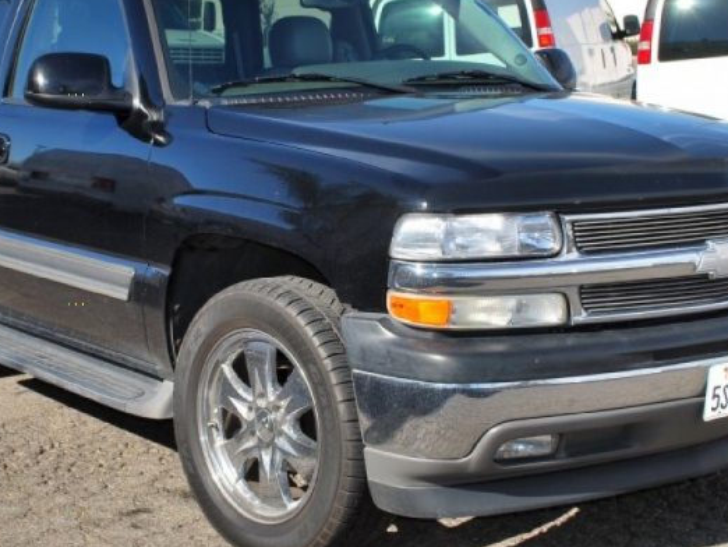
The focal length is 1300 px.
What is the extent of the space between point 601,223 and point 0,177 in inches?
100

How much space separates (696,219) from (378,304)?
0.93 meters

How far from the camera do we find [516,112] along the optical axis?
4133 mm

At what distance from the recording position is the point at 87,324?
466cm

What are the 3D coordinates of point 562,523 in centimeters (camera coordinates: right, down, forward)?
(65, 81, 426)

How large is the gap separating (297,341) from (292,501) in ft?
1.88

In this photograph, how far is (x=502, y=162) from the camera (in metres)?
3.49

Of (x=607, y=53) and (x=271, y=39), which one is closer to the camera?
(x=271, y=39)

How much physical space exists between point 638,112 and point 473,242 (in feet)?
4.02

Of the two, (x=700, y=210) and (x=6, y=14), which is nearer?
(x=700, y=210)

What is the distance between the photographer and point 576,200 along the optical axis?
3.41 m

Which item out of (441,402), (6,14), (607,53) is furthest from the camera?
(607,53)

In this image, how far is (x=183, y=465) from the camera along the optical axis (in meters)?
4.10

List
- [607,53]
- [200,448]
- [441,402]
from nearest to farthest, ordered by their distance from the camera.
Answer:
[441,402] → [200,448] → [607,53]

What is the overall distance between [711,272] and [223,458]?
1.57 m

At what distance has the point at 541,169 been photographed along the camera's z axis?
3.48 m

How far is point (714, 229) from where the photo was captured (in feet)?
12.0

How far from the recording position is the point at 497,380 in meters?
3.30

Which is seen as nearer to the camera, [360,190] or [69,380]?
[360,190]

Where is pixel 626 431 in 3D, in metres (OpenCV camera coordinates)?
(0.70, 0.42, 3.48)

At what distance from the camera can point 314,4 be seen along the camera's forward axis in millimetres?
4774

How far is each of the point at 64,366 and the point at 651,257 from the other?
2284 millimetres

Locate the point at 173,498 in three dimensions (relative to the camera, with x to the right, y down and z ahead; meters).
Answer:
(-0.66, 0.78, 4.52)
